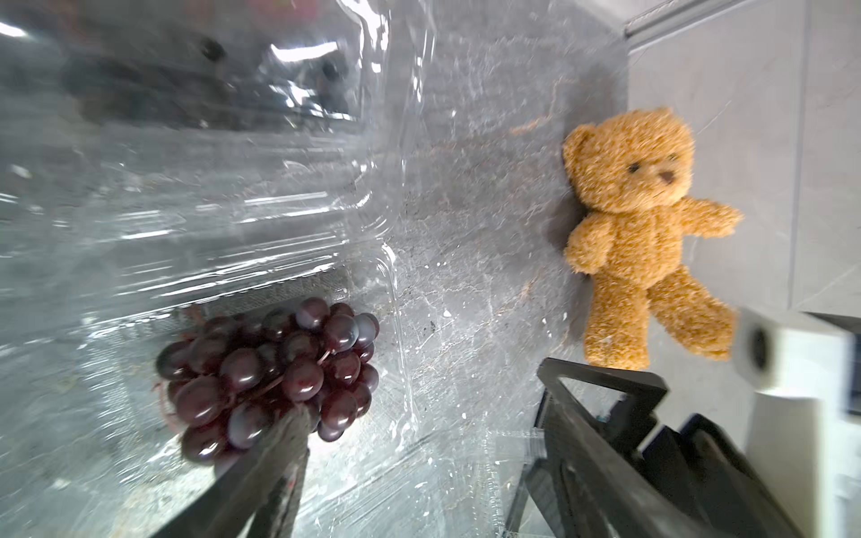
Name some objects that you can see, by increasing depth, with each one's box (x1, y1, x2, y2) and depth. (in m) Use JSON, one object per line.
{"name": "red grape bunch", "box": [156, 297, 379, 476], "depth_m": 0.135}
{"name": "clear plastic container", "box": [0, 0, 433, 537], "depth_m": 0.164}
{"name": "brown teddy bear", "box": [563, 108, 742, 369], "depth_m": 0.335}

